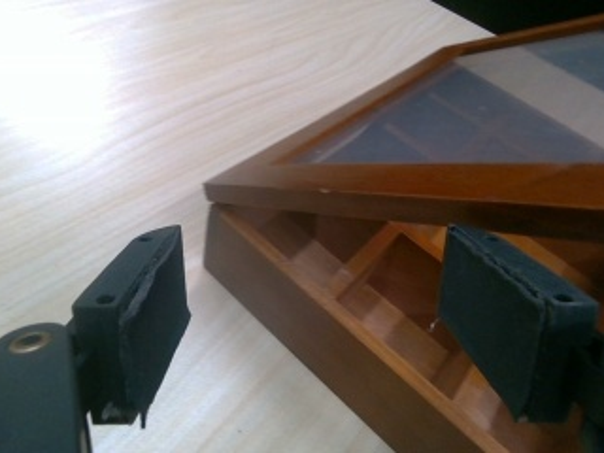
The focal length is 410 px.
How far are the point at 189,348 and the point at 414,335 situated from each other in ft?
0.392

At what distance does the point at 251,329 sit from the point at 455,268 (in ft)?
0.445

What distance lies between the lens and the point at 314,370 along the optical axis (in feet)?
0.658

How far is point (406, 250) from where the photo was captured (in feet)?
0.715

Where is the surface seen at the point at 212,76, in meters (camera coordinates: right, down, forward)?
(-0.076, -0.126, 0.340)

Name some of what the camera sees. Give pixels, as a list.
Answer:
- raised lid [440,178]

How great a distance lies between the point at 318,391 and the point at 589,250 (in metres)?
0.202

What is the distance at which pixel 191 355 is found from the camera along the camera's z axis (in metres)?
0.193

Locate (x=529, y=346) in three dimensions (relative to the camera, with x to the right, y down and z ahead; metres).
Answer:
(0.039, 0.021, 0.073)

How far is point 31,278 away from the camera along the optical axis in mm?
195

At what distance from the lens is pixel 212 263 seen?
21.7 centimetres

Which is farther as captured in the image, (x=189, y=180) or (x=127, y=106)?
(x=127, y=106)

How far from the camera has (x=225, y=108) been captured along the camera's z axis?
0.317 metres

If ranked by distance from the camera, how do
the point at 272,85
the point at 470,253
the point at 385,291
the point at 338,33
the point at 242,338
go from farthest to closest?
1. the point at 338,33
2. the point at 272,85
3. the point at 385,291
4. the point at 242,338
5. the point at 470,253

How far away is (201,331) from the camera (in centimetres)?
20.2

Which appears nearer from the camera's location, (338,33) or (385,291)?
(385,291)

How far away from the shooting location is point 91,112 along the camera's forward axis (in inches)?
10.96

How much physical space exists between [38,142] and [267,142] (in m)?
0.152
